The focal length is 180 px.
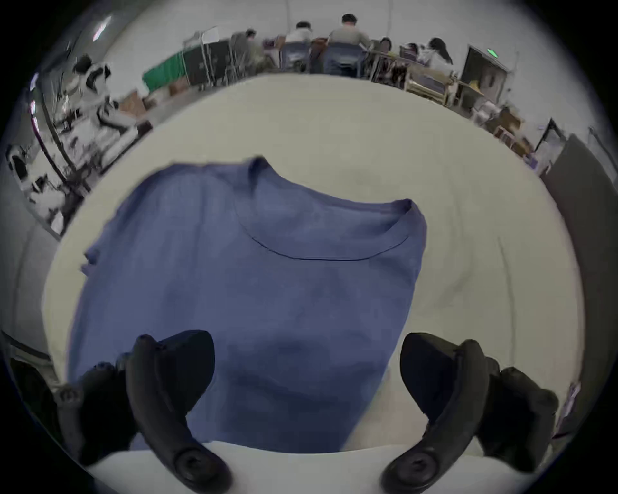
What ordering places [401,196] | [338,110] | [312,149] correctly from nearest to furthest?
[401,196] < [312,149] < [338,110]

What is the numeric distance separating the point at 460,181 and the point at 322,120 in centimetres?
27.9

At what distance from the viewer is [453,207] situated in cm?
19.4

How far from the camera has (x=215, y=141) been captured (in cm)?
27.0

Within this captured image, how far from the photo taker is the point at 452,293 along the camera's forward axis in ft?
0.46

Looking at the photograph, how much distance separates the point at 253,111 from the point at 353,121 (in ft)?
0.78

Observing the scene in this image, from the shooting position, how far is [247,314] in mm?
103

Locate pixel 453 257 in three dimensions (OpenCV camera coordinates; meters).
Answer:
(0.155, 0.010, 0.158)

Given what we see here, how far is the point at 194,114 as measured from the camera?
0.40m

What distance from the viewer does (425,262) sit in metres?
0.15

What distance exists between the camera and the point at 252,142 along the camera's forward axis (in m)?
0.26

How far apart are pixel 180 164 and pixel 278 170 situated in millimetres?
184

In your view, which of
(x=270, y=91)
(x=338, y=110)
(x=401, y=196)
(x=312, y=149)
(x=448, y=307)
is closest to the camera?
(x=448, y=307)

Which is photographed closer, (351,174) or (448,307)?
(448,307)

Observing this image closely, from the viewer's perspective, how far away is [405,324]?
12.9 centimetres

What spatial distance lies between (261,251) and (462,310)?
0.669ft

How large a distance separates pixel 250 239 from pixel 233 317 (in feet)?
0.28

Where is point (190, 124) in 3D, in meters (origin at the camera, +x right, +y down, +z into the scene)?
(-0.314, -0.327, 0.345)

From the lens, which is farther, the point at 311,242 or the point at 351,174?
the point at 351,174

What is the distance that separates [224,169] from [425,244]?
258 mm

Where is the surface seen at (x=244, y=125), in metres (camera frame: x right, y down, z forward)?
(-0.128, -0.244, 0.298)

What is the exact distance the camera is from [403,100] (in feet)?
1.50
